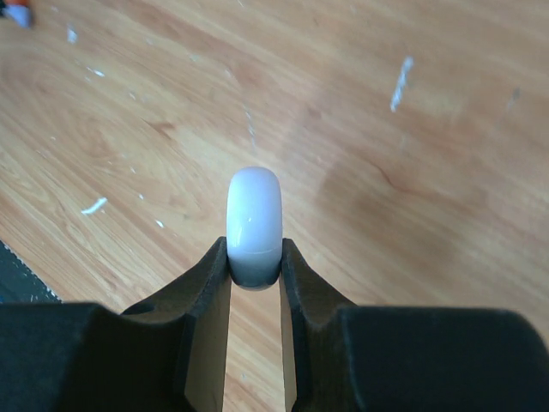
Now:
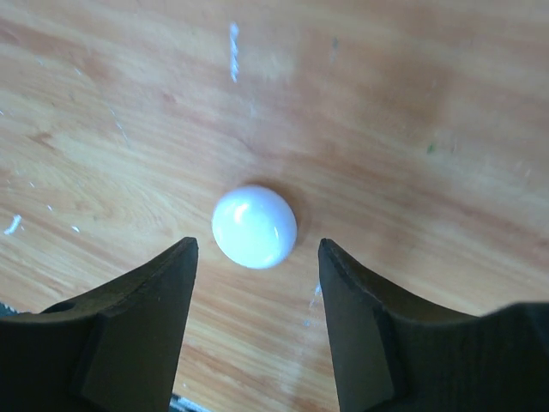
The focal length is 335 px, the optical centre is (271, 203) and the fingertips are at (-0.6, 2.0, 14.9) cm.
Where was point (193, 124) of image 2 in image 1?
[332, 143]
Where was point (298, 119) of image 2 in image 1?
[451, 160]
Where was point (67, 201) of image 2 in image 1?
[163, 194]
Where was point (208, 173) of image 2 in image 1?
[330, 196]
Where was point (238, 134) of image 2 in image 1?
[378, 162]
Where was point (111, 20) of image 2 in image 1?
[281, 33]
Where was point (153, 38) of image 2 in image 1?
[319, 56]
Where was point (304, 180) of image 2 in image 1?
[439, 224]
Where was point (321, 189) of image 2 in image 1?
[455, 236]
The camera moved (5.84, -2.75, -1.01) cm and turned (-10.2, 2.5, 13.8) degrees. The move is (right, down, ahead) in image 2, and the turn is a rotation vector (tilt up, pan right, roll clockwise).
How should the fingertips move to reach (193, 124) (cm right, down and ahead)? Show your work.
Same point in image 1: (332, 143)
Lens distortion: small
Without the rotation = (332, 143) rotated by (10.2, -2.5, -13.8) degrees = (296, 68)
Parallax in x = 296 - 193 = 103 px
Pixels from centre = 296 - 271 = 25 px
Depth = (focal length * move right - pixels from centre * move ahead) / parallax = (335 * 5.84 - 25 * (-1.01)) / 103 = (1956.4 - (-25.25)) / 103 = 1981.65 / 103 = 19.2 cm
Right of the camera = (x - centre x) * depth / focal length = (193 - 271) * 19.2 / 335 = -4.5 cm
Down from the camera = (y - centre y) * depth / focal length = (124 - 203) * 19.2 / 335 = -4.5 cm
Offset = (right, down, depth) - fingertips = (-4.5, -4.5, 19.2) - (-0.6, 2.0, 14.9) = (-3.9, -6.5, 4.3) cm
Would the fingertips close on that exact spot? no
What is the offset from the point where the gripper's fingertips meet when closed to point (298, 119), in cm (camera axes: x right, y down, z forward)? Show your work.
Same point in image 1: (451, 160)
Lens distortion: small
Without the rotation = (451, 160) rotated by (10.2, -2.5, -13.8) degrees = (418, 57)
Parallax in x = 418 - 298 = 120 px
Pixels from centre = 418 - 271 = 147 px
Depth = (focal length * move right - pixels from centre * move ahead) / parallax = (335 * 5.84 - 147 * (-1.01)) / 120 = (1956.4 - (-148.47)) / 120 = 2104.87 / 120 = 17.5 cm
Right of the camera = (x - centre x) * depth / focal length = (298 - 271) * 17.5 / 335 = 1.4 cm
Down from the camera = (y - centre y) * depth / focal length = (119 - 203) * 17.5 / 335 = -4.4 cm
Offset = (right, down, depth) - fingertips = (1.4, -4.4, 17.5) - (-0.6, 2.0, 14.9) = (2.0, -6.4, 2.6) cm
Would the fingertips close on that exact spot? no
